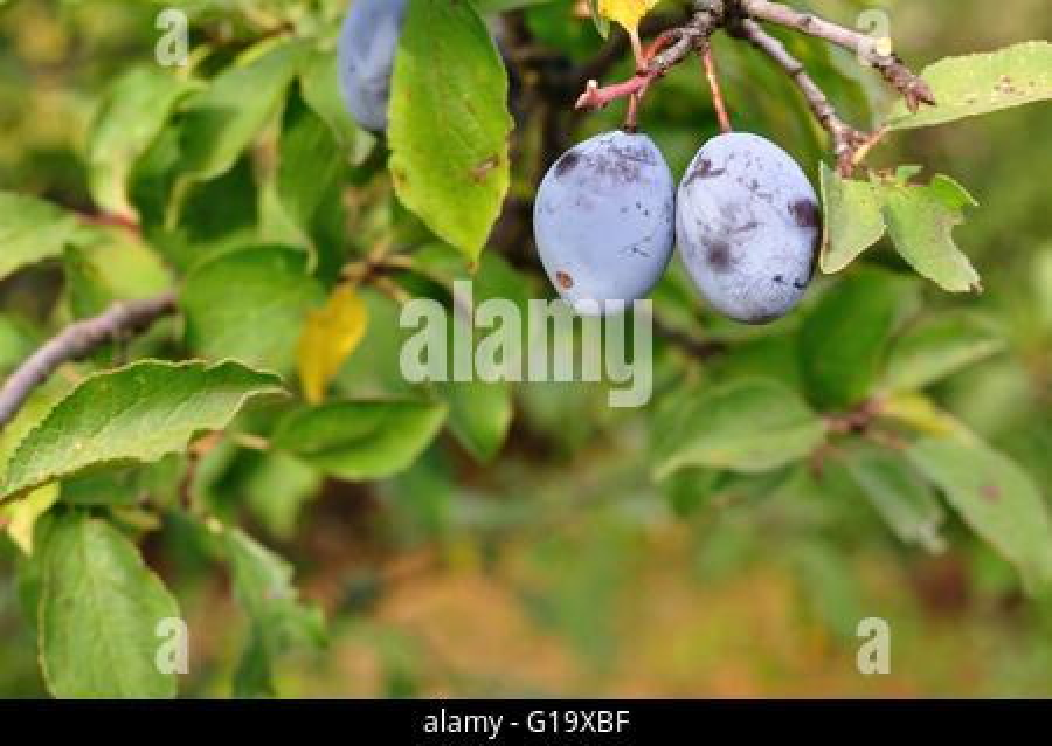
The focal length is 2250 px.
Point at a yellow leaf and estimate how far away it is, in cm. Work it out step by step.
Location: (330, 340)
Opposite edges: (305, 396), (354, 286)
Span in pixels = sqrt((354 - 305)^2 + (396 - 286)^2) = 120 px
True span: about 3.4 cm
Depth = focal length * true span / span in pixels = 2250 * 3.4 / 120 = 63.8 cm
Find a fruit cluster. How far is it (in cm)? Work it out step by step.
Location: (704, 218)
Opposite edges: (534, 216), (819, 232)
Span in pixels = sqrt((819 - 534)^2 + (232 - 216)^2) = 285 px
True span: about 6.1 cm
Depth = focal length * true span / span in pixels = 2250 * 6.1 / 285 = 48.2 cm
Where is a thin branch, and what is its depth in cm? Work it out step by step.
Location: (812, 97)
Opposite edges: (749, 19), (854, 160)
Span in pixels = sqrt((854 - 749)^2 + (160 - 19)^2) = 176 px
True span: about 3.8 cm
Depth = focal length * true span / span in pixels = 2250 * 3.8 / 176 = 48.6 cm
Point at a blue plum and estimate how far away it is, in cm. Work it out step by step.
Location: (746, 228)
Opposite edges: (732, 134), (763, 321)
Span in pixels = sqrt((763 - 732)^2 + (321 - 134)^2) = 190 px
True span: about 4.0 cm
Depth = focal length * true span / span in pixels = 2250 * 4.0 / 190 = 47.4 cm
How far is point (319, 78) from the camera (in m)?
0.600
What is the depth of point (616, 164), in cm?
48.2
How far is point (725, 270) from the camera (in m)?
0.478
